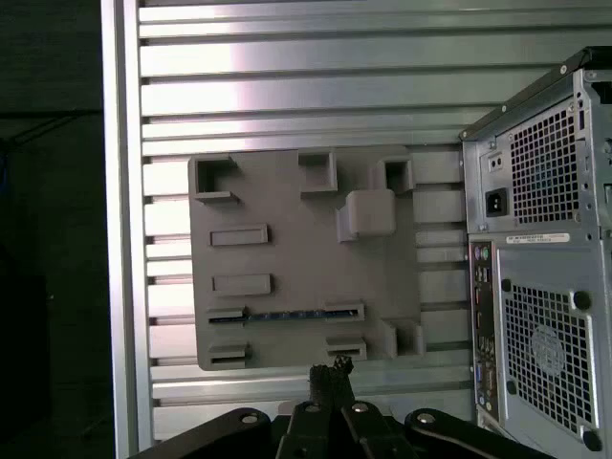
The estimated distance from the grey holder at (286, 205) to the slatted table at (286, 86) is 11.9 cm.
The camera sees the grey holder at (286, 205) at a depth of 36.7 cm.
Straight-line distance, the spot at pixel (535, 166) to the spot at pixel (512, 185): 3.6 cm.
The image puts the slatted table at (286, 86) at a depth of 37.6 cm.
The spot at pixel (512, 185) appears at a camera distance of 31.2 cm.
